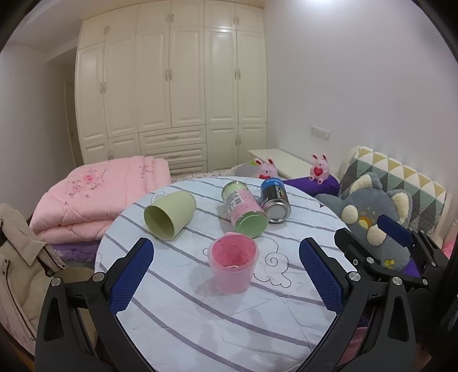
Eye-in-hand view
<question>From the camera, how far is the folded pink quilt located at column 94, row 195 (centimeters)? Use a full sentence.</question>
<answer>Measured from the camera, the folded pink quilt located at column 94, row 195 is 77.9 cm away.</answer>
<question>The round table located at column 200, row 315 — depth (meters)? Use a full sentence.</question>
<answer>Looking through the camera, the round table located at column 200, row 315 is about 0.186 m away.</answer>
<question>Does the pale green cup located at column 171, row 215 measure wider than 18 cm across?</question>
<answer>Nope.</answer>
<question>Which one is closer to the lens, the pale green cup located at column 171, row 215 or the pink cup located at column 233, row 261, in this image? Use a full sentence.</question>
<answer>In the comparison between the pale green cup located at column 171, row 215 and the pink cup located at column 233, row 261, the closer to the camera is the pink cup.</answer>
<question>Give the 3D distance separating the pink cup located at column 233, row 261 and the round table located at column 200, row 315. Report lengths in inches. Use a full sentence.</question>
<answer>From the pink cup located at column 233, row 261 to the round table located at column 200, row 315 it is 4.0 in.</answer>
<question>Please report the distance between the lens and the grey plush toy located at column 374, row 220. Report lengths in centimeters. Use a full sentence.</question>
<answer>The grey plush toy located at column 374, row 220 sits 54.8 cm from the camera.</answer>
